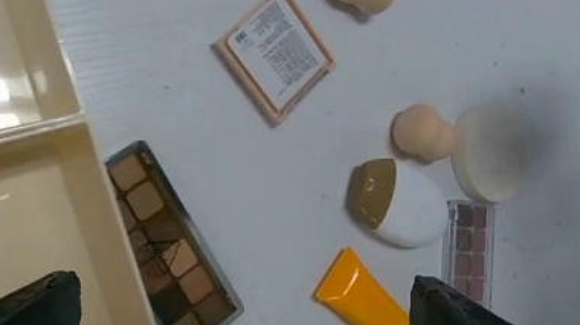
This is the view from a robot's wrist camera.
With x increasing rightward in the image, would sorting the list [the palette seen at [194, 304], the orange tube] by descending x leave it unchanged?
No

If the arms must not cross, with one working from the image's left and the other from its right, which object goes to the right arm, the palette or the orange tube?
The orange tube

